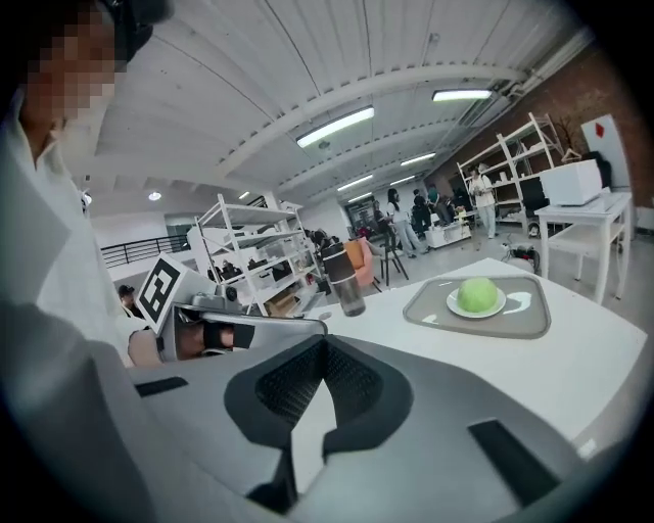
Check whether the spot at <232, 127> lies at a greater depth than the spot at <356, 151>.
=> No
Check whether the spot at <232, 210> lies at a greater depth than the spot at <306, 131>.
=> No
Check whether the spot at <275, 251> lies at a greater depth than the spot at <340, 247>.
=> Yes
What depth would a depth sensor at the camera report for the spot at <428, 346> (metres)?
=> 0.26 m
